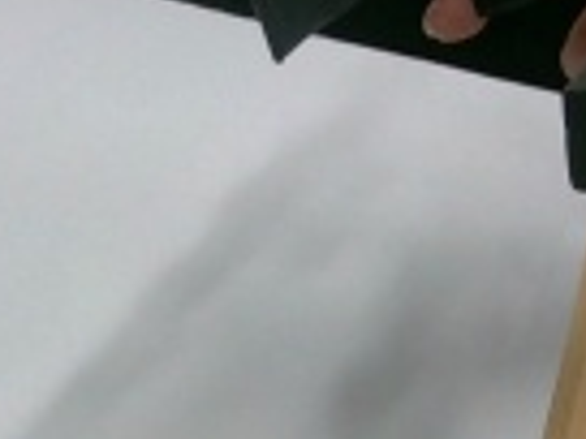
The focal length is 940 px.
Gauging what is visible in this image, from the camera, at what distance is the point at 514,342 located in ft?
1.113

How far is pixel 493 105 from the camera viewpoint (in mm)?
496

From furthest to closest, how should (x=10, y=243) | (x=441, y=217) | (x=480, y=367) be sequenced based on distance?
1. (x=441, y=217)
2. (x=10, y=243)
3. (x=480, y=367)

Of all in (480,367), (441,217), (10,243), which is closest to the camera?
(480,367)

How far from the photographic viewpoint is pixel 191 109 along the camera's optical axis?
45.7cm

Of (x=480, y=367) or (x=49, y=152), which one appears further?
(x=49, y=152)

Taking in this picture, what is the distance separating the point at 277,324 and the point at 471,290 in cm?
8.1

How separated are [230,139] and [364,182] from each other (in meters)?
0.067

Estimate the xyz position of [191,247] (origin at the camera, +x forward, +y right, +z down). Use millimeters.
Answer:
(366, -39, 11)

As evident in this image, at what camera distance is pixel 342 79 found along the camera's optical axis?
0.503 m

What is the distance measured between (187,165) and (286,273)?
0.276ft

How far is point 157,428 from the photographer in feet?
0.943

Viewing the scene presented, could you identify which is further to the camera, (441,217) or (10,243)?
(441,217)

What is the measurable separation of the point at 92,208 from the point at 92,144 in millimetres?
52

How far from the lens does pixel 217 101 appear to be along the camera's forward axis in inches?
18.41

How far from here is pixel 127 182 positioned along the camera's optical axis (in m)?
0.399

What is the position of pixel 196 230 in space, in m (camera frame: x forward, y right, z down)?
(0.377, -0.039, 0.005)

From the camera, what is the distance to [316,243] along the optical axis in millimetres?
378

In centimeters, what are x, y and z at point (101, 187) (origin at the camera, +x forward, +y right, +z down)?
(39.5, -8.0, -1.3)

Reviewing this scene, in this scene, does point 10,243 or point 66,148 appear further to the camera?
point 66,148

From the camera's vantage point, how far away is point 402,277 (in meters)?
0.365

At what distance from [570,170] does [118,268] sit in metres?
0.225

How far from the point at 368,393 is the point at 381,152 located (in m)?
0.160
